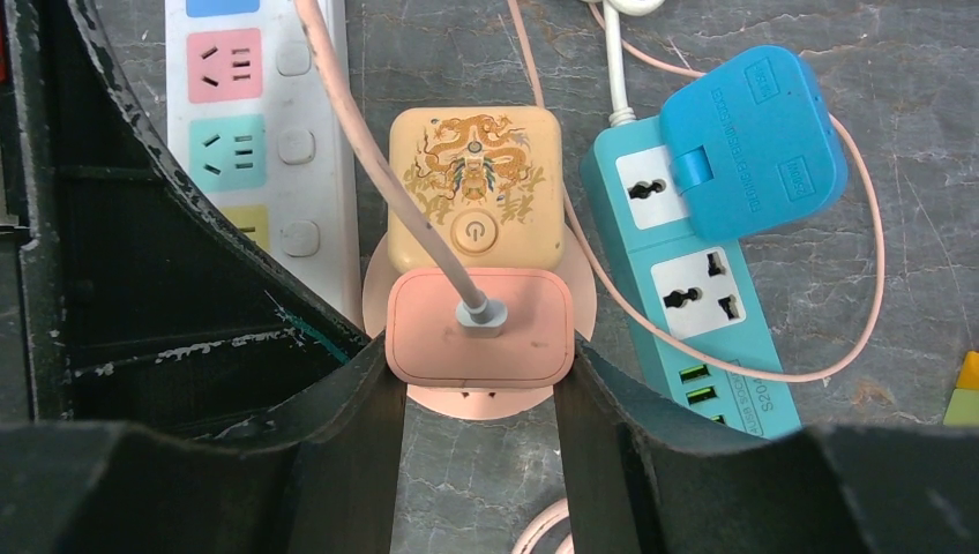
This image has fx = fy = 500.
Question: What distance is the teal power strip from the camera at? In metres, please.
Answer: 0.212 meters

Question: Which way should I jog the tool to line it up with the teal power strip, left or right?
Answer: right

